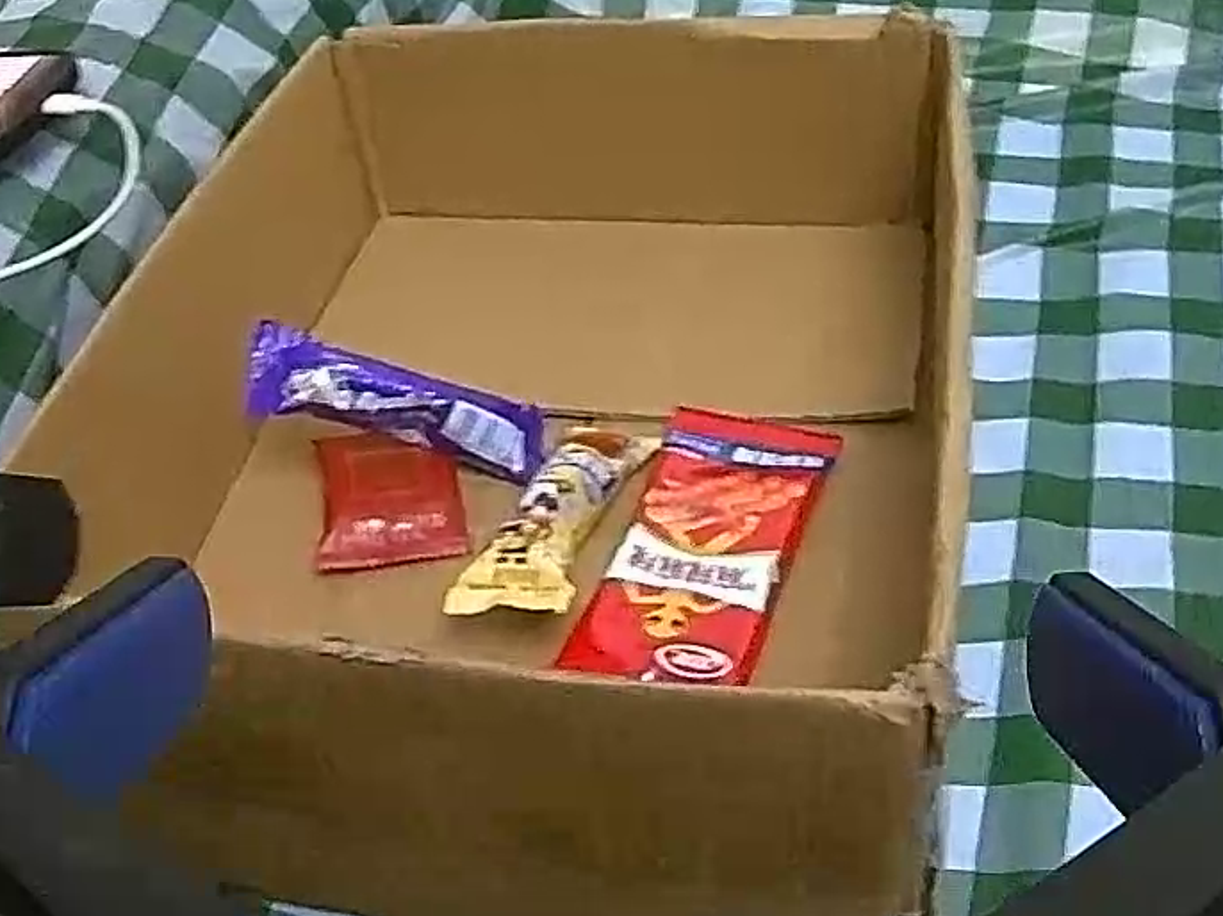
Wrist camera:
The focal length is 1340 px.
1. If image x increased to the left instead, would the x of the small red packet located at column 380, row 499 minus the x of the red pouch be positive or negative?
positive
2. Would light from a torch held at the red pouch have to travel left or right across the picture to reach the purple bar located at column 394, row 410?
left
3. Pushed sideways the long way to the frame's border, which border does the open cardboard box located at column 947, row 321 hit, right or left?
left
